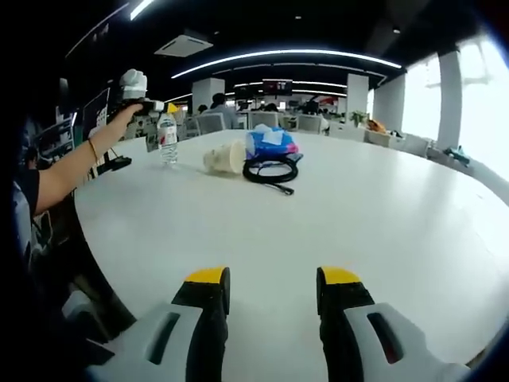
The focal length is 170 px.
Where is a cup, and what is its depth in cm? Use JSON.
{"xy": [227, 158], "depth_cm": 34.4}
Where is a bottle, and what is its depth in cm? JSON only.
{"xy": [167, 125], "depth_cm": 37.8}
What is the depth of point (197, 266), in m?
0.154
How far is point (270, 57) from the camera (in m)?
3.675
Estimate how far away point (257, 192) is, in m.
0.300
